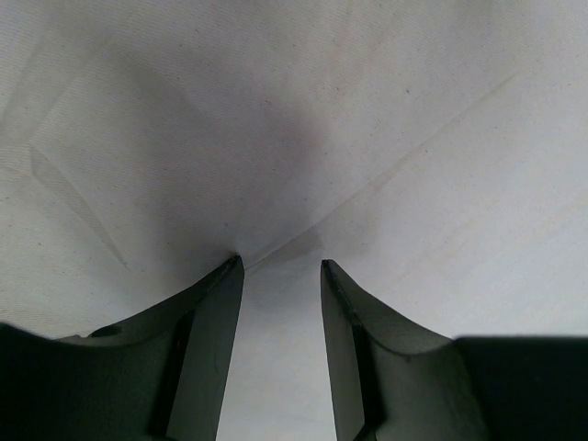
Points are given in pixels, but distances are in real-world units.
Q: distance between the point at 309,69 and the point at 441,172? Approx. 3.0 inches.
What's the spatial distance between the point at 139,406 and the point at 262,306? Approx. 4.3 inches.
how far is the point at 175,246 from the point at 527,113 in real life Approx. 6.1 inches.
